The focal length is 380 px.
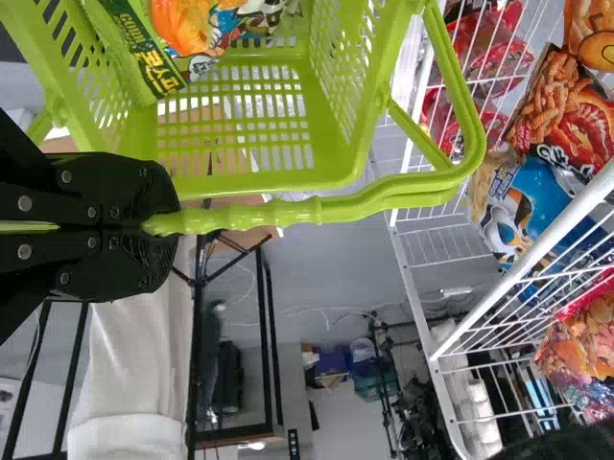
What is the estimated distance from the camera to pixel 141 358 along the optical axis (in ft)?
3.665

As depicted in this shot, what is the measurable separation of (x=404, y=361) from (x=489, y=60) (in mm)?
3507

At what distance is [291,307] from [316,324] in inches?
19.67

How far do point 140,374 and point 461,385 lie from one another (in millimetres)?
2392

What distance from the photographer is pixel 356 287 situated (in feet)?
8.913

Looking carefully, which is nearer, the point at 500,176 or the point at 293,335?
the point at 500,176

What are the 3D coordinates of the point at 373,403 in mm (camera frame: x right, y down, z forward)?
(712, 1883, 3966)

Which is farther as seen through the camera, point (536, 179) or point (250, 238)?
point (250, 238)

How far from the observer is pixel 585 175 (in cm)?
48.4

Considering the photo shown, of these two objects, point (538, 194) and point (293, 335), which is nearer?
point (538, 194)

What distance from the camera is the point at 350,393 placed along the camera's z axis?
13.423 ft

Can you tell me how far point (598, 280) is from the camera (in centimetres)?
40.2

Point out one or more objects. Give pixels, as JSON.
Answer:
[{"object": "handle", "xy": [288, 214]}, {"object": "basket", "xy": [331, 166]}]

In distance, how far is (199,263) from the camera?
4.529 ft

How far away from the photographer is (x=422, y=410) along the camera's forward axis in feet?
8.956

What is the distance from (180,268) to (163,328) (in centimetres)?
24.6

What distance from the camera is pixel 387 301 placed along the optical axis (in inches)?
118.07

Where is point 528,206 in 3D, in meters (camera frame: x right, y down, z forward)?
(0.322, -0.029, 0.543)
